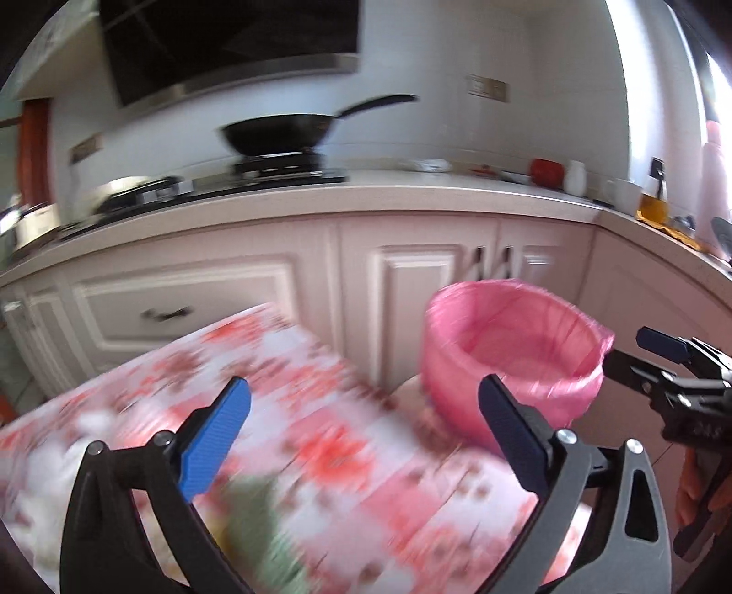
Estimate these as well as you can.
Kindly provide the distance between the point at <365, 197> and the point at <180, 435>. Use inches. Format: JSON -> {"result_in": 15.2}
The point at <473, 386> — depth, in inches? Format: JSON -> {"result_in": 9.6}
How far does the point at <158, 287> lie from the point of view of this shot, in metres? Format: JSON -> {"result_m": 0.451}
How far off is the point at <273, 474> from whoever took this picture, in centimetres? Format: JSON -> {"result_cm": 21.3}
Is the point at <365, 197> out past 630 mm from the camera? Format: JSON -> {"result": false}
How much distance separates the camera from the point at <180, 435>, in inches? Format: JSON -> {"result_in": 2.7}
